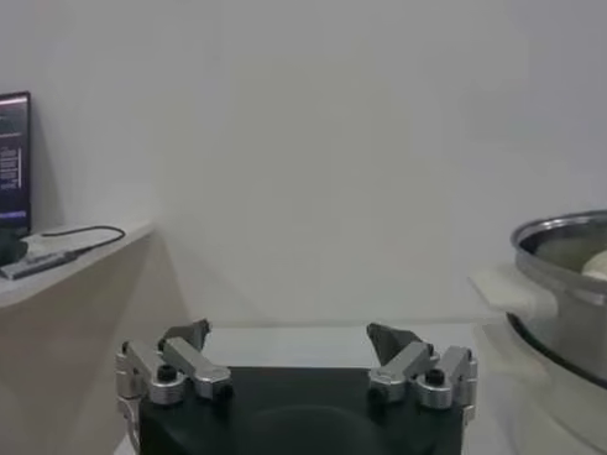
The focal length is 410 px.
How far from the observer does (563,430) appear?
1.082 ft

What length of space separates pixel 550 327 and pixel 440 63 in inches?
18.07

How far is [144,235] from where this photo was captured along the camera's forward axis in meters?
0.732

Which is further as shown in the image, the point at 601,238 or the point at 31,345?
the point at 31,345

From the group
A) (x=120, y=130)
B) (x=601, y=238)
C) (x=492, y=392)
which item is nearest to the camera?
(x=601, y=238)

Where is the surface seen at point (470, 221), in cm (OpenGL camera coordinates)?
(26.6, 0.9, -67.1)

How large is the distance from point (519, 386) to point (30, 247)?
0.609 metres

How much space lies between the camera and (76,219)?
2.432ft

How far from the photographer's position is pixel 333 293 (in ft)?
2.334

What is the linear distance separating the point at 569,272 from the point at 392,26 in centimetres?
48.8

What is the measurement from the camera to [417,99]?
65.2 cm

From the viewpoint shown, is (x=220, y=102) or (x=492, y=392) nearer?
(x=492, y=392)

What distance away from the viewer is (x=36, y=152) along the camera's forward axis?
2.392 ft

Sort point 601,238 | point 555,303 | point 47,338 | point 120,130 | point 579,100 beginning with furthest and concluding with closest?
point 47,338 > point 120,130 > point 579,100 > point 601,238 > point 555,303

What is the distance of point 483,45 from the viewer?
24.80 inches

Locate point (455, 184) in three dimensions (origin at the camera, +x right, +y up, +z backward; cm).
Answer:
(24.0, 6.8, -66.5)

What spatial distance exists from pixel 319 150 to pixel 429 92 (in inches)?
7.53

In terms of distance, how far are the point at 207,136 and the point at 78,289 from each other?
39.7 cm

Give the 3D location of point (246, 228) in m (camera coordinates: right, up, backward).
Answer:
(-0.101, -0.001, -0.711)

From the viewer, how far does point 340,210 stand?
69.0cm

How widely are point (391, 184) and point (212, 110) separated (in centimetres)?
32.6

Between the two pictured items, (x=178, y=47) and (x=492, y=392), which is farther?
(x=178, y=47)

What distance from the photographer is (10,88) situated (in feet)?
2.352
